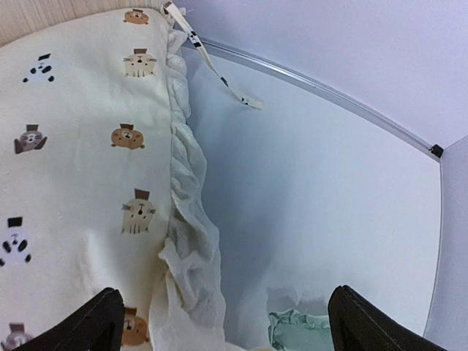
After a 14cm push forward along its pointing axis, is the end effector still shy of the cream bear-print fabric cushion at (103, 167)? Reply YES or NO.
NO
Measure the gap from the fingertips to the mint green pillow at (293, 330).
About 21.0cm straight-line.
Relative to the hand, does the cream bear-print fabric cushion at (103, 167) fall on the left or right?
Left, that's it.
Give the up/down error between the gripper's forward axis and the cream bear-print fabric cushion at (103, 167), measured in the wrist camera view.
Target offset 2.1cm up.
